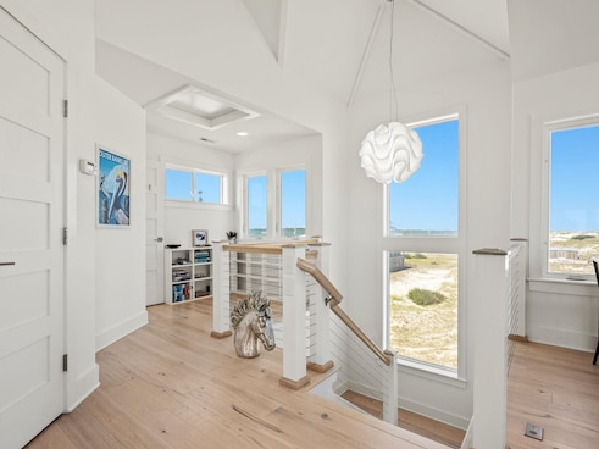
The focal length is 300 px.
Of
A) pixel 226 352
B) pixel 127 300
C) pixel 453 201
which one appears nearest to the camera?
pixel 226 352

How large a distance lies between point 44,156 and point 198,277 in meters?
3.89

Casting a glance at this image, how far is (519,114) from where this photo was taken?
3.50 meters

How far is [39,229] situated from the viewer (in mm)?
1752

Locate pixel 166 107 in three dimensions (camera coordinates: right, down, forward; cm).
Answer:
(-174, -151, 401)

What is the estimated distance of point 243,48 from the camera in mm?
3371

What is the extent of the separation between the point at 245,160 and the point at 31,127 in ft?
14.4

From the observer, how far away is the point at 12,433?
60.2 inches

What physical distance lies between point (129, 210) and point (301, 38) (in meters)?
2.91

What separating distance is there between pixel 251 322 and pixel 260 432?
1049 mm

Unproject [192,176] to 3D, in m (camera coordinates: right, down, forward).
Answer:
(-1.96, -0.86, 5.54)

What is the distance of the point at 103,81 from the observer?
299 centimetres

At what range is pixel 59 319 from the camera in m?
1.87

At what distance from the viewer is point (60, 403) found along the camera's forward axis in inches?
73.0

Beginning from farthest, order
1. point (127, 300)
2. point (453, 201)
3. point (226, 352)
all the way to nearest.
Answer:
point (453, 201) > point (127, 300) > point (226, 352)

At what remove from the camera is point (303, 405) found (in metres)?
1.97

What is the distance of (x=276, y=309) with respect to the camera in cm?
452

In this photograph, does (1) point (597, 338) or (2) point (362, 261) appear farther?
(2) point (362, 261)

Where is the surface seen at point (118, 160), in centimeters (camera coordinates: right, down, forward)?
(-204, -71, 343)

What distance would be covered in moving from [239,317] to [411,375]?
2867 mm

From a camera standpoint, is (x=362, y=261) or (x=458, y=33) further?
(x=362, y=261)

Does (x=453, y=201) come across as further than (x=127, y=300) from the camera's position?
Yes

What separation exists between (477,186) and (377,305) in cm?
213
